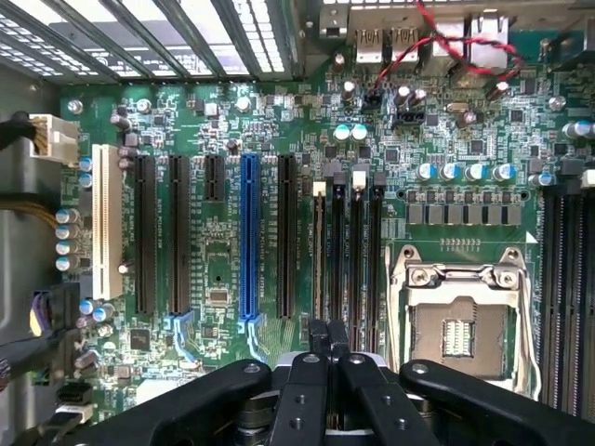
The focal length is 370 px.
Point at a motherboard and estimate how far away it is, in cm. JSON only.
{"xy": [236, 214], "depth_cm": 20.9}
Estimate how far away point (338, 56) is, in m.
0.190
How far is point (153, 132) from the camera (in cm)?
21.1
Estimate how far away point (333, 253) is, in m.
0.202
